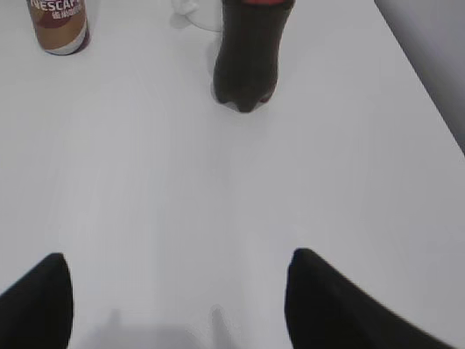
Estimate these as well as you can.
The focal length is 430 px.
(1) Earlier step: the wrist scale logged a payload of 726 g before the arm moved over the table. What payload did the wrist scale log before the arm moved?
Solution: 726 g
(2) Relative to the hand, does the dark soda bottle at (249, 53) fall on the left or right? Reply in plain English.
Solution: To line up with the dark soda bottle at (249, 53), the gripper must shift right.
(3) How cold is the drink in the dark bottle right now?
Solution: I can't tell its temperature from a photo.
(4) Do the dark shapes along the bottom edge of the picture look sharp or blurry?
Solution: Rather blurry
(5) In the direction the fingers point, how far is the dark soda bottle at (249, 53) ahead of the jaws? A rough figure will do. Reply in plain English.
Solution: Along where the gripper points, the separation between its tips and the dark soda bottle at (249, 53) is 27 cm.
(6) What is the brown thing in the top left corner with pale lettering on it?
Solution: It looks like a Nescafé coffee container, only partly in view.
